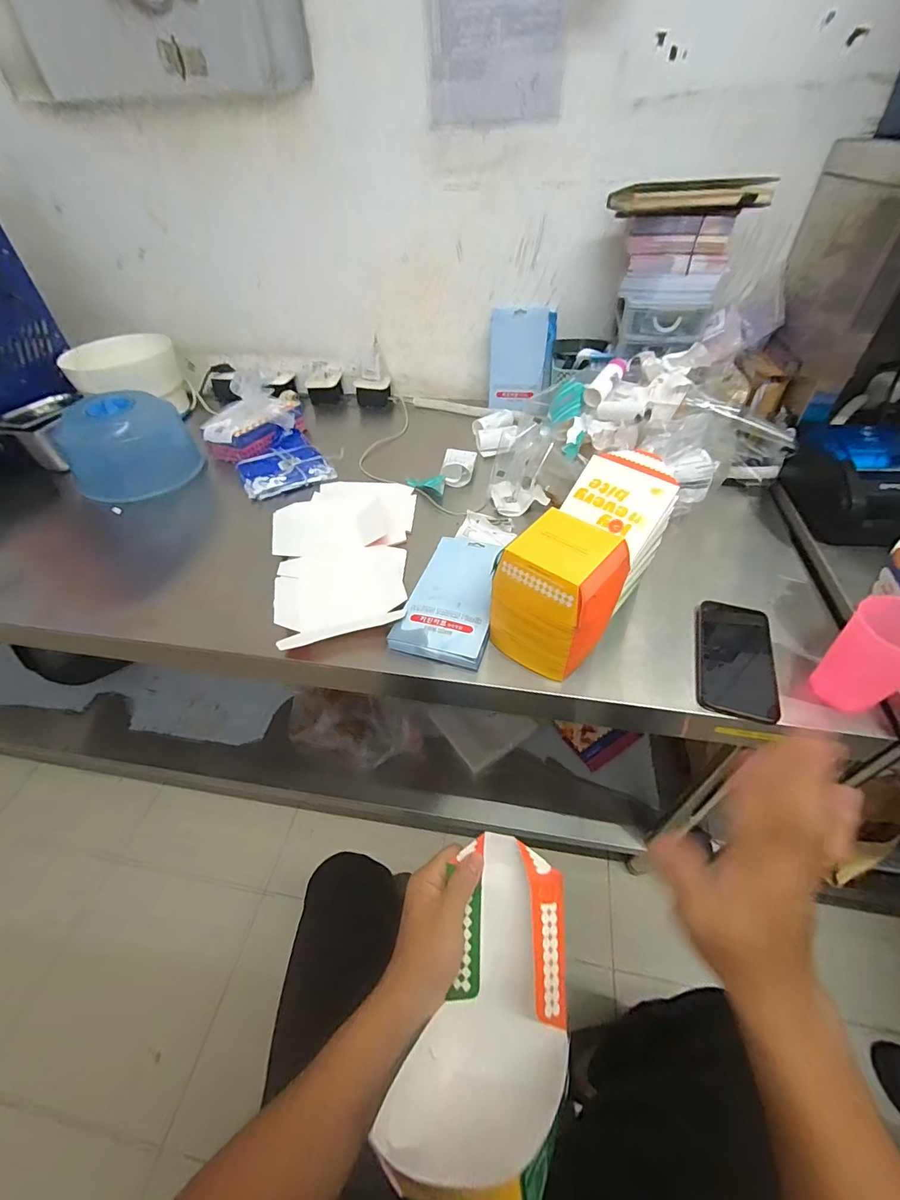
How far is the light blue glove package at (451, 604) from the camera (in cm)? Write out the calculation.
Edge pixels: (462, 537), (431, 661)
Physical span ≈ 17.0 cm
Apparent span = sqrt((462 - 431)^2 + (661 - 537)^2) = 128 px
Focal length ≈ 460 px
Depth = focal length * physical span / apparent span = 460 * 17.0 / 128 = 61.1 cm
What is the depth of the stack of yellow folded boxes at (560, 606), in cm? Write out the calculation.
Edge pixels: (586, 522), (520, 666)
Physical span ≈ 17.9 cm
Apparent span = sqrt((586 - 520)^2 + (666 - 522)^2) = 158 px
Depth = focal length * physical span / apparent span = 460 * 17.9 / 158 = 52.1 cm
